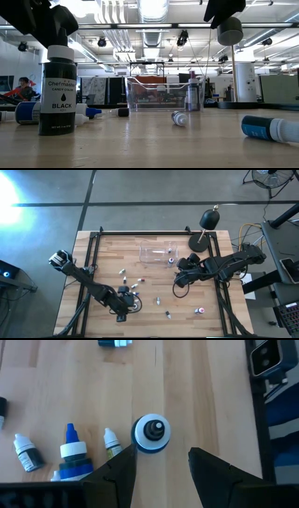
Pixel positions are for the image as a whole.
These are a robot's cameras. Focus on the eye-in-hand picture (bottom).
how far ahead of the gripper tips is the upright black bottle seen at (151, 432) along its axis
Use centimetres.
Roughly 0.6 centimetres ahead of the tips.
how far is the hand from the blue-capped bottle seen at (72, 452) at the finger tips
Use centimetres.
11.2 centimetres.
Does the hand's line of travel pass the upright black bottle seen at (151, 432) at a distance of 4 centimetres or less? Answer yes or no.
yes
